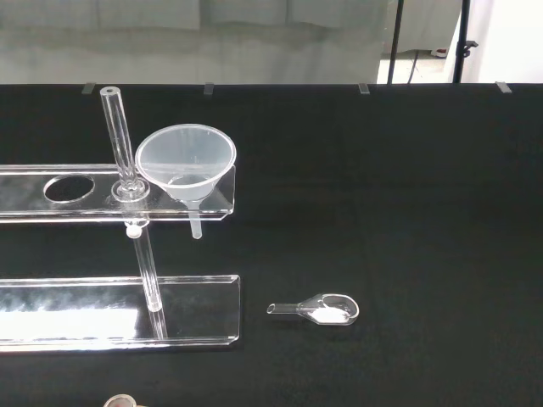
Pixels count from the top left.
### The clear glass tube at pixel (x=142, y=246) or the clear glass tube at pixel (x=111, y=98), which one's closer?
Looking at the clear glass tube at pixel (x=111, y=98) and the clear glass tube at pixel (x=142, y=246), the camera sits closer to the clear glass tube at pixel (x=111, y=98).

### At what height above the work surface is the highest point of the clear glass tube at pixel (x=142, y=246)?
Measured up from the work surface, the highest point of the clear glass tube at pixel (x=142, y=246) is at 12.9 cm.

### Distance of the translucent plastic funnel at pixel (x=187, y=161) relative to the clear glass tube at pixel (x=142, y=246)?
Taking depth into account, the clear glass tube at pixel (x=142, y=246) and the translucent plastic funnel at pixel (x=187, y=161) are 10.2 cm apart.

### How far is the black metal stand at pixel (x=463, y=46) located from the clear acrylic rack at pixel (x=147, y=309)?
The segment joining the black metal stand at pixel (x=463, y=46) and the clear acrylic rack at pixel (x=147, y=309) has a length of 108.0 cm.

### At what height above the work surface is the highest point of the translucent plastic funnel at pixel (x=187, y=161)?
Measured up from the work surface, the highest point of the translucent plastic funnel at pixel (x=187, y=161) is at 22.2 cm.

